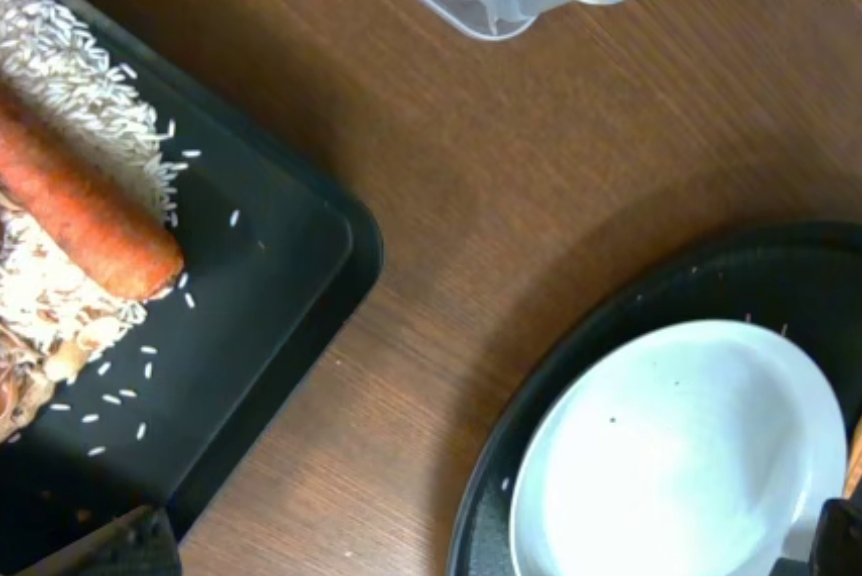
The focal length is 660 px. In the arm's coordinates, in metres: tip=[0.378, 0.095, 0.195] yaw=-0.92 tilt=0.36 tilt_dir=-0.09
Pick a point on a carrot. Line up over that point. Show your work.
Carrot: at (110, 235)
Going straight down, the gripper lands at: (383, 296)
Gap right in the image ≈ -0.096 m
Gap up in the image ≈ 0.031 m
Image right, in the arm's axes = (cos(yaw), sin(yaw)) = (cos(-0.92), sin(-0.92)) = (0.606, -0.796)
Image up, in the arm's axes = (-sin(yaw), cos(yaw)) = (0.796, 0.606)
Move = gap right × image right + gap up × image up = -0.096 × (0.606, -0.796) + 0.031 × (0.796, 0.606) = (-0.034, 0.095) m
New position = tip + move = (0.378, 0.095) + (-0.034, 0.095) = (0.344, 0.190) m
Length of the move = √((-0.034)² + 0.095²) = 0.101 m
Lined up to begin with (within 0.02 m)? 0.101 ≥ 0.02, so no
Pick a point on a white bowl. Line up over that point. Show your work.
White bowl: at (681, 475)
Going straight down, the gripper lands at: (383, 296)
Gap right in the image ≈ 0.152 m
Gap up in the image ≈ -0.101 m
Image right, in the arm's axes = (cos(yaw), sin(yaw)) = (cos(-0.92), sin(-0.92)) = (0.606, -0.796)
Image up, in the arm's axes = (-sin(yaw), cos(yaw)) = (0.796, 0.606)
Move = gap right × image right + gap up × image up = 0.152 × (0.606, -0.796) + (-0.101) × (0.796, 0.606) = (0.012, -0.182) m
New position = tip + move = (0.378, 0.095) + (0.012, -0.182) = (0.390, -0.087) m
Length of the move = √(0.012² + (-0.182)²) = 0.182 m
Lined up to begin with (within 0.02 m)? 0.182 ≥ 0.02, so no
